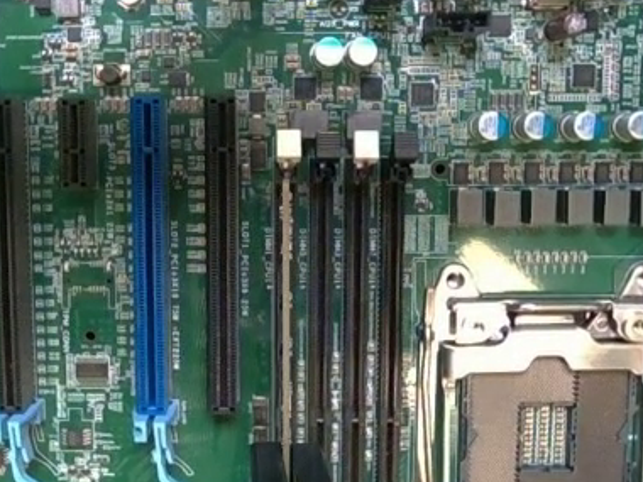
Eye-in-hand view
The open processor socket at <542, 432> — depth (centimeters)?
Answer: approximately 21.0 cm
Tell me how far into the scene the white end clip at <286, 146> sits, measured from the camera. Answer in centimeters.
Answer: approximately 17.4 cm
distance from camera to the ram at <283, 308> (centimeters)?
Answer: approximately 19.7 cm
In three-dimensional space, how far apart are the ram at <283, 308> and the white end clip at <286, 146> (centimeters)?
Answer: approximately 5.0 cm
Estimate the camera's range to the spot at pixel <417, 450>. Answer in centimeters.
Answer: approximately 20.7 cm
